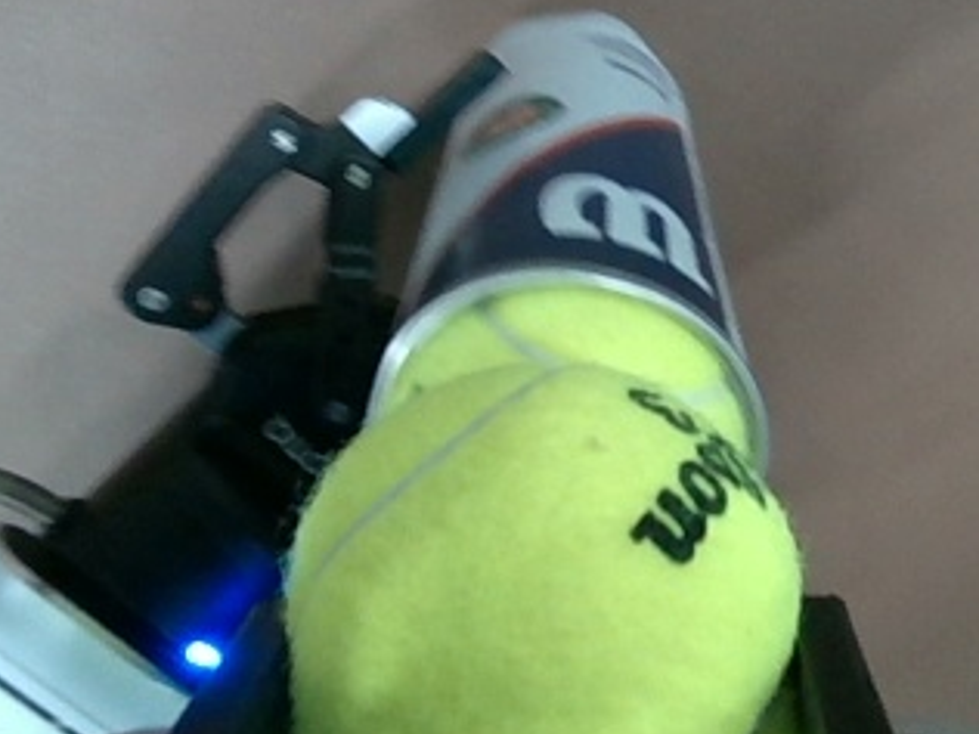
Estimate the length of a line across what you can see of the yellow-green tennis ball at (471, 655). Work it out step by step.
True size ≈ 5.8 cm
Opposite edges: (292, 655), (788, 655)
Size in pixels = 788 − 292 = 496 px
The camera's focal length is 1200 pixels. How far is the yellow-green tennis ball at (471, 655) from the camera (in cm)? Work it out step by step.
Distance = focal length × true size / size in pixels = 1200 × 5.8 / 496 = 14.0 cm
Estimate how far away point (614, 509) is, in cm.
13.9
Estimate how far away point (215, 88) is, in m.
0.404
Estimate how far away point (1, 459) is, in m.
0.467
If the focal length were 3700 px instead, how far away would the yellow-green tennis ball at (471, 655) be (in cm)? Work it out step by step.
Distance = focal length × true size / size in pixels = 3700 × 5.8 / 496 = 43.3 cm
